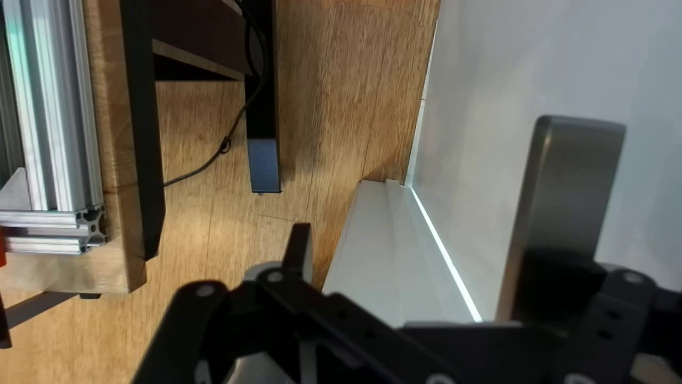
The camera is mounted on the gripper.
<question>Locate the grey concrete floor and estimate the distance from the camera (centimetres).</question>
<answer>No grey concrete floor in view, so I can't say.</answer>
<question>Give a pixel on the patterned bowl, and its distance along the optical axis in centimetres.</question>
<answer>There isn't a patterned bowl in this view.</answer>
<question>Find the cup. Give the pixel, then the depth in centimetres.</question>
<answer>I can't see the cup here.</answer>
